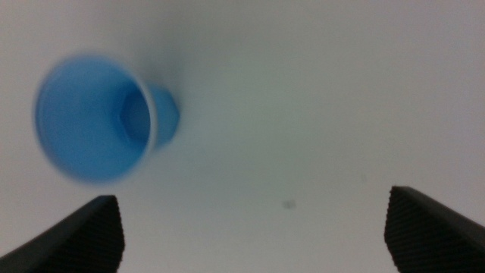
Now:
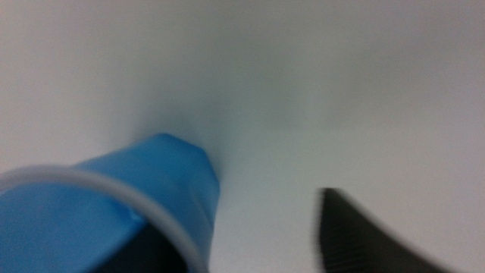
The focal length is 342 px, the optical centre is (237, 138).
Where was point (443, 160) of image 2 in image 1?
[316, 103]
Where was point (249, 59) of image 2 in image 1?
[205, 51]
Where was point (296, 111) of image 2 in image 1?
[232, 79]
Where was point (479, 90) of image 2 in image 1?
[330, 62]
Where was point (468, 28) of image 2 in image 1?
[320, 29]
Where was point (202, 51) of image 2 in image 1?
[179, 48]
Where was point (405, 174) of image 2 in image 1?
[296, 113]
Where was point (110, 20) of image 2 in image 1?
[130, 33]
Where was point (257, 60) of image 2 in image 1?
[209, 51]
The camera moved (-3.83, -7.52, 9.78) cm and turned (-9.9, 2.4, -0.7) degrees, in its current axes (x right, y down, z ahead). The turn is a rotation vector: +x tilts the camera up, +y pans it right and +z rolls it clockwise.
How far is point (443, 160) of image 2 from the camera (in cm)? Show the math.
Same point in image 1: (316, 103)
Lens distortion: small
Corrected for the turn = (316, 103) rotated by (9.9, -2.4, 0.7) degrees = (304, 43)
Disparity in x = 304 - 443 = -139 px
Pixels from centre = 304 - 237 = 67 px
Depth = (focal length * move right - pixels from centre * move ahead) / disparity = (342 * (-3.83) - 67 * 9.78) / (-139) = (-1309.86 - 655.26) / (-139) = -1965.12 / (-139) = 14.1 cm
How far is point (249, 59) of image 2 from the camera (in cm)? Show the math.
Same point in image 1: (205, 51)
Lens distortion: small
Corrected for the turn = (205, 51) rotated by (9.9, -2.4, 0.7) degrees = (189, -17)
Disparity in y = -17 - 59 = -76 px
Pixels from centre = -17 - 138 = -155 px
Depth = (focal length * move down - pixels from centre * move ahead) / disparity = (342 * (-7.52) - (-155) * 9.78) / (-76) = (-2571.84 - (-1515.9)) / (-76) = -1055.94 / (-76) = 13.9 cm
